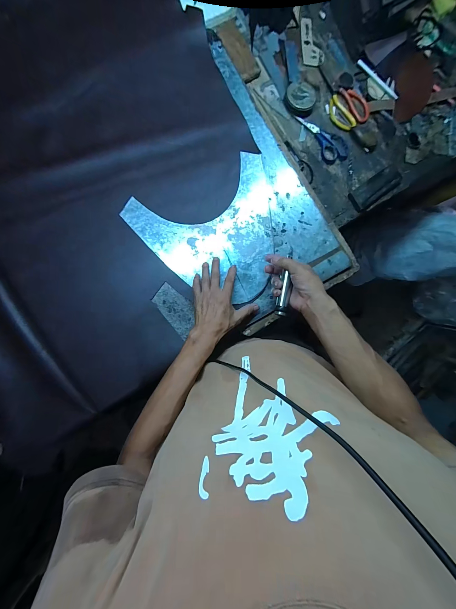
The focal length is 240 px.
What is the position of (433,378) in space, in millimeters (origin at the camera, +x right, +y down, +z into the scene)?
(1174, 422, 1357)

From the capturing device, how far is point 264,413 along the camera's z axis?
0.29 m

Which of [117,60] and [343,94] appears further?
[343,94]

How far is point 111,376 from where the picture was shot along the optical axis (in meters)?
0.49

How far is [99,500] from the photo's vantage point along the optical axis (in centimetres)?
24.6

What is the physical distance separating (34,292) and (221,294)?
0.37m

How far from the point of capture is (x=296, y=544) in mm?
154

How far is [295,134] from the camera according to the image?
1.963 ft

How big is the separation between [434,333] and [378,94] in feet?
4.29

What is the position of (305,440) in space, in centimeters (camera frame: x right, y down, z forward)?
(7.7, 13.6, 23.7)

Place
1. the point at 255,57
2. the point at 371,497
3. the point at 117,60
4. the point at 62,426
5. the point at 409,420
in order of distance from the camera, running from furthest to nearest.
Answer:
1. the point at 255,57
2. the point at 117,60
3. the point at 62,426
4. the point at 409,420
5. the point at 371,497

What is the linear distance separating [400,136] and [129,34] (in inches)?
27.84

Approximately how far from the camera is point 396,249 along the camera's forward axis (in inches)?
42.34

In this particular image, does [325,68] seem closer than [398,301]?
Yes

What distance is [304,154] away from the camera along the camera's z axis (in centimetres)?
59.7

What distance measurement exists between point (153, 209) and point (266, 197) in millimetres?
260

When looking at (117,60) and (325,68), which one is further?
(325,68)

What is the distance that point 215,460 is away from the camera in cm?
22.8

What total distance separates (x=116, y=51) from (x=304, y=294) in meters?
0.67

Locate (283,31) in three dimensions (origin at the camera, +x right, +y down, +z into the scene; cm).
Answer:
(14.2, -69.2, 60.2)

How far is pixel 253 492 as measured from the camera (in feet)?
0.62

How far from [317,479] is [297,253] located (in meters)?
0.45

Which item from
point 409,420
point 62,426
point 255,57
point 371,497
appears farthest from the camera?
point 255,57
